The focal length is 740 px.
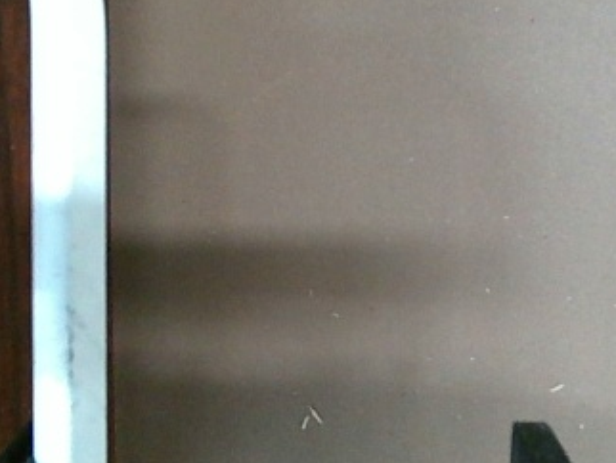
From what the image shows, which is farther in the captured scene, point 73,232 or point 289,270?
point 289,270

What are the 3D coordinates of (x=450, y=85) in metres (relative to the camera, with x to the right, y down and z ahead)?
(0.050, -0.051, 0.253)

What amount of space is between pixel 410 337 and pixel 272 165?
0.080 meters

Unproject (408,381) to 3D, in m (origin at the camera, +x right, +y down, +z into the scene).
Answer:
(0.036, 0.054, 0.269)

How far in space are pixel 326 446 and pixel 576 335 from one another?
100 mm

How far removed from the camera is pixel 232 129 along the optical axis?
281 mm

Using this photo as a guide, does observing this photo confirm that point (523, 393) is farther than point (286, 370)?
No

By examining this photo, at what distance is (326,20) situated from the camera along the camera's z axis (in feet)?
0.869

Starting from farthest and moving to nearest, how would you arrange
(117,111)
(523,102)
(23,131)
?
(117,111)
(523,102)
(23,131)

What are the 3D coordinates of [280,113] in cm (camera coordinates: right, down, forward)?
(-1.0, -4.4, 27.4)

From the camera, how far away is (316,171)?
10.70 inches

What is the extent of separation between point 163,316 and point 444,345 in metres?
0.111

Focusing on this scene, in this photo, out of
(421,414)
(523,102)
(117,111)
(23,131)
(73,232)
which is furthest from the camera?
(117,111)

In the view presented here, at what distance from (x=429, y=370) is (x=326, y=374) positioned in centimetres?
3.9

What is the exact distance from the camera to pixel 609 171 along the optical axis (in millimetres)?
240

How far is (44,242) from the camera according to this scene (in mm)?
123

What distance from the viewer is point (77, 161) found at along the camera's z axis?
0.122 metres

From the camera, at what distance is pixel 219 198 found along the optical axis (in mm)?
285

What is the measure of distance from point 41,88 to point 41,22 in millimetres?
11

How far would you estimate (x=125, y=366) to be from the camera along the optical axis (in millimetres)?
305

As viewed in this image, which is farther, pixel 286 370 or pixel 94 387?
pixel 286 370

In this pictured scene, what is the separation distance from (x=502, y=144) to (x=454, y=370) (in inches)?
3.19

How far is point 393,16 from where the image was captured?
0.843 feet
